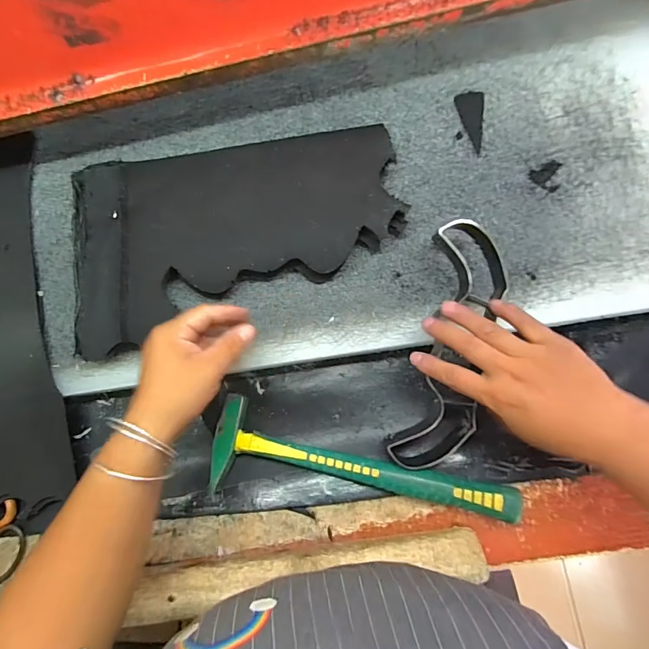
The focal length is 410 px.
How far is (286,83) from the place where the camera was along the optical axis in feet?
1.608

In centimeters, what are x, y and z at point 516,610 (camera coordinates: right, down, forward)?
(11.3, 17.3, 26.7)

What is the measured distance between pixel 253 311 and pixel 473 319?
21.8 centimetres

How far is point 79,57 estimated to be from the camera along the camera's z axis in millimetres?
375

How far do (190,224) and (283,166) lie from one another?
11.9 cm

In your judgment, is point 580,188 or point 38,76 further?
point 580,188

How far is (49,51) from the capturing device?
360 mm

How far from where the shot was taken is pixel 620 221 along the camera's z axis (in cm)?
45.6

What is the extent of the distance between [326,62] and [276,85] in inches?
2.47

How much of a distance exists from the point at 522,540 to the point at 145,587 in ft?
1.220

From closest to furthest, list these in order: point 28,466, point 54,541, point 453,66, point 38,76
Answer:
point 54,541 → point 38,76 → point 28,466 → point 453,66

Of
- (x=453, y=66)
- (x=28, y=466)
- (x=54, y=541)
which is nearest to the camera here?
(x=54, y=541)

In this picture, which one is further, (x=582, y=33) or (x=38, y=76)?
(x=582, y=33)

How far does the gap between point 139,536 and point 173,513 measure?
11.4 centimetres

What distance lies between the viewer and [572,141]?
47.1 cm

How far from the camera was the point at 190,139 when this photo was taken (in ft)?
1.581

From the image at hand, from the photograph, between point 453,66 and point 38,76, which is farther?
point 453,66

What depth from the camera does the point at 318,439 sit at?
17.95 inches

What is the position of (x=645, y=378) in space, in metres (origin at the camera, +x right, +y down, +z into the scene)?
(0.317, 0.054, 0.459)

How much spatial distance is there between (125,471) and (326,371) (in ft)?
0.784

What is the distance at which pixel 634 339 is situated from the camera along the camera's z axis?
1.527 feet

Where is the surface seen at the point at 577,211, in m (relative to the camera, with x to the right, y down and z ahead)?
(0.254, -0.116, 0.460)

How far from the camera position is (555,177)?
1.526 ft
